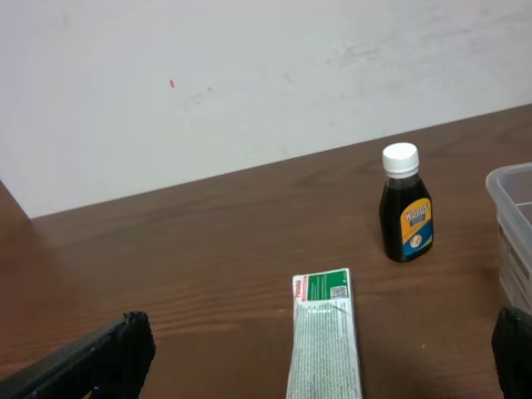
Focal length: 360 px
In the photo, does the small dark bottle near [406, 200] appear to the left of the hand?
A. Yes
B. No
B.
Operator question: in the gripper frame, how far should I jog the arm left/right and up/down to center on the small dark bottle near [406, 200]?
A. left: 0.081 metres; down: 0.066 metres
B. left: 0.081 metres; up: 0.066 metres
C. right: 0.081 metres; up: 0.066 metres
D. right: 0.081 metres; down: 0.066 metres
D.
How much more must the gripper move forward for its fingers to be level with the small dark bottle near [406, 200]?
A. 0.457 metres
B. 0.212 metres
B.
